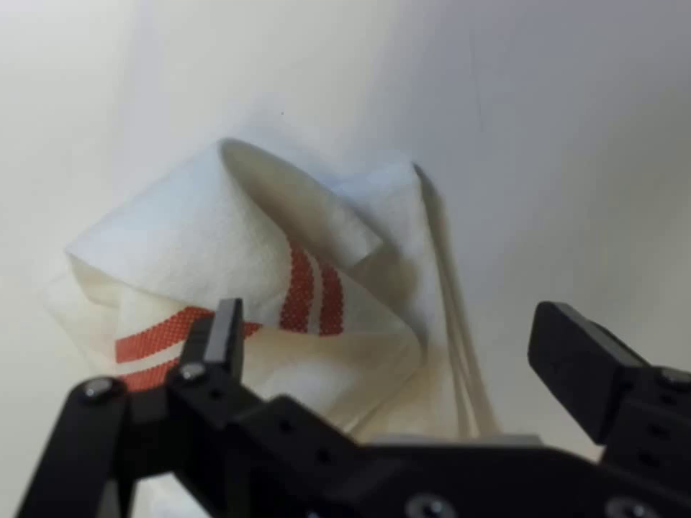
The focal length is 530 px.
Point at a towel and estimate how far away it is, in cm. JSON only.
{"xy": [271, 238], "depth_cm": 16.7}
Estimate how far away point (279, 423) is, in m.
0.09
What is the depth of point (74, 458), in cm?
8.9
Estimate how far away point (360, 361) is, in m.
0.20
